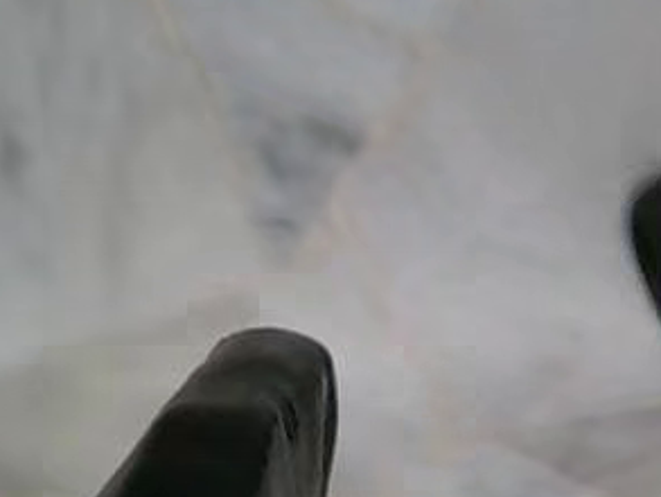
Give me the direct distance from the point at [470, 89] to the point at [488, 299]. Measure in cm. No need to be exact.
It's about 14 cm.
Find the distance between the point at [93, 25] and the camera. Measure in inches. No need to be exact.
I'd estimate 26 in.
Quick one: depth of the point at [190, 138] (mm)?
Looks like 654 mm.
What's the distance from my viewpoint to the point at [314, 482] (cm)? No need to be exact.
Roughly 10 cm from the viewpoint.
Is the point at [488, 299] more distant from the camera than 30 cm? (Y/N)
Y
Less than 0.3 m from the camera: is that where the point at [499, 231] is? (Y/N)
N
